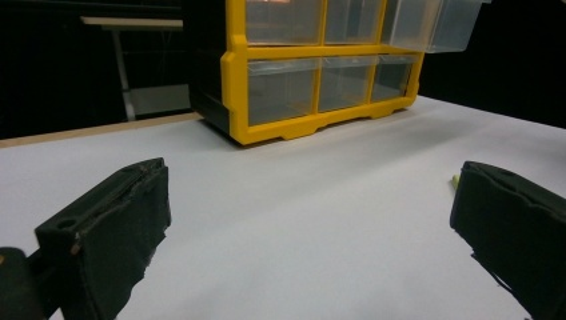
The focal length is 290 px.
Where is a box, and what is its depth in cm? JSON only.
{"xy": [346, 70], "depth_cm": 43.3}
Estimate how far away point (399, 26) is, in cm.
42.4
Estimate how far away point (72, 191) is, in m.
0.266
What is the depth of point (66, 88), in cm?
134.3
